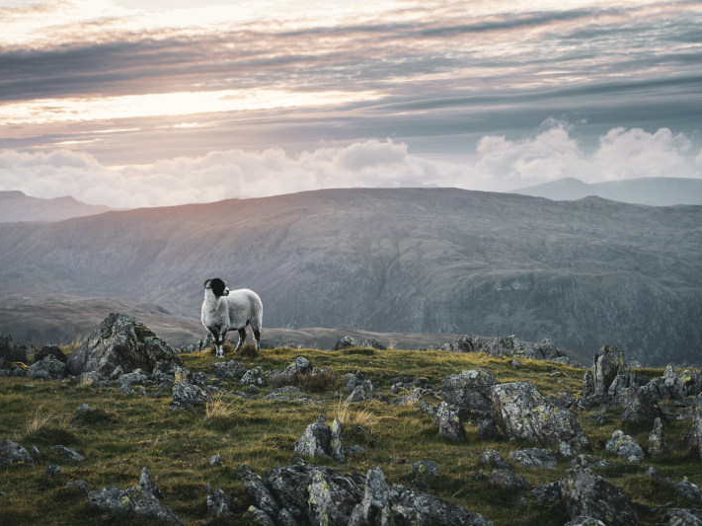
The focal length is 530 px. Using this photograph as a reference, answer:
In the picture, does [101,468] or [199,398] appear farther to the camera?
[199,398]

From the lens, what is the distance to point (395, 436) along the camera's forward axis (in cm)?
1496

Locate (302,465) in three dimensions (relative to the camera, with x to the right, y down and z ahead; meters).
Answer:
(-1.00, 4.18, 10.99)

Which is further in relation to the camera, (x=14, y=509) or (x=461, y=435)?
(x=461, y=435)

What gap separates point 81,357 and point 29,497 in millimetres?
13678

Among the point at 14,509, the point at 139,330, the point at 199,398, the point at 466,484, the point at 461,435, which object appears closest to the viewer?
the point at 14,509

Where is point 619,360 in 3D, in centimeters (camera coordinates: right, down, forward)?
(1090, 399, 2169)

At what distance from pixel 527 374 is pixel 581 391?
4.29 m

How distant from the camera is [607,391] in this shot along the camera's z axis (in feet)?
69.1

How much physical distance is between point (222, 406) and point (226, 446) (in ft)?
9.71

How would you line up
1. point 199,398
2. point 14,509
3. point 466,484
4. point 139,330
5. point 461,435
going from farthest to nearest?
point 139,330 → point 199,398 → point 461,435 → point 466,484 → point 14,509

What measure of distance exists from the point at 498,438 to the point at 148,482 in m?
9.16

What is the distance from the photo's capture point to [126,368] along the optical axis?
21.3 meters

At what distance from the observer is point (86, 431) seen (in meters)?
14.3

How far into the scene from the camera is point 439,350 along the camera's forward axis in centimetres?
3853

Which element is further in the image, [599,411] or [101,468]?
[599,411]

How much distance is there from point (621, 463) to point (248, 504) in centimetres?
870

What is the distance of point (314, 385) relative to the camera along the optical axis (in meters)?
21.5

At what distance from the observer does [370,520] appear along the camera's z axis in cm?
875

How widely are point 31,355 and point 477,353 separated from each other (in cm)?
2600

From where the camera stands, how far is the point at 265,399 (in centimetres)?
1897

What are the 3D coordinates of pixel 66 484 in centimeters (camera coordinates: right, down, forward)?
(-558, 434, 1042)

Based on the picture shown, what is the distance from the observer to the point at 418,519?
350 inches
